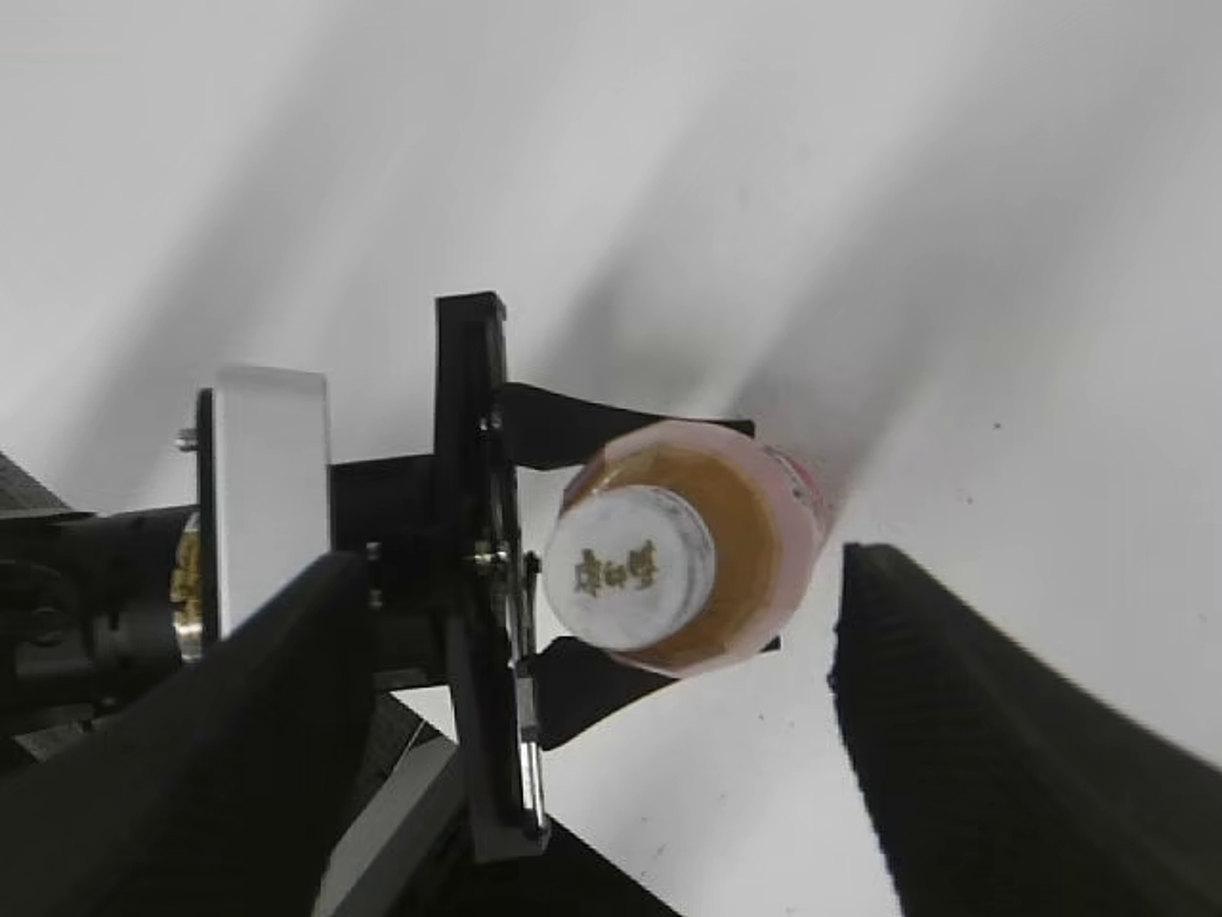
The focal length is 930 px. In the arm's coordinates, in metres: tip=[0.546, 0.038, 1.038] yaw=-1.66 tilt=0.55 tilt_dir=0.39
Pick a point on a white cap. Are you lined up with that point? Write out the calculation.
White cap: pixel (631, 564)
Going straight down, the gripper lands at: (670, 582)
Error right in the picture ≈ -0.007 m
Error up in the picture ≈ 0.003 m
Picture right, in the arm's axes = (cos(yaw), sin(yaw)) = (cos(-1.66), sin(-1.66)) = (-0.089, -0.996)
Picture up, in the arm's axes = (-sin(yaw), cos(yaw)) = (0.996, -0.089)
Move = error right · picture right + error up · picture up = -0.007 · (-0.089, -0.996) + 0.003 · (0.996, -0.089) = (0.004, 0.007) m
Goal = tip + move = (0.546, 0.038) + (0.004, 0.007) = (0.550, 0.045) m
Distance to move = √(0.004² + 0.007²) = 0.008 m
Lined up (within 0.02 m)? 0.008 < 0.02, so yes
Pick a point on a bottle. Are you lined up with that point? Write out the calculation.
Bottle: pixel (690, 535)
Going straight down, the gripper lands at: (670, 582)
Error right in the picture ≈ 0.003 m
Error up in the picture ≈ 0.008 m
Picture right, in the arm's axes = (cos(yaw), sin(yaw)) = (cos(-1.66), sin(-1.66)) = (-0.089, -0.996)
Picture up, in the arm's axes = (-sin(yaw), cos(yaw)) = (0.996, -0.089)
Move = error right · picture right + error up · picture up = 0.003 · (-0.089, -0.996) + 0.008 · (0.996, -0.089) = (0.008, -0.004) m
Goal = tip + move = (0.546, 0.038) + (0.008, -0.004) = (0.554, 0.034) m
Distance to move = √(0.008² + (-0.004)²) = 0.009 m
Lined up (within 0.02 m)? 0.009 < 0.02, so yes
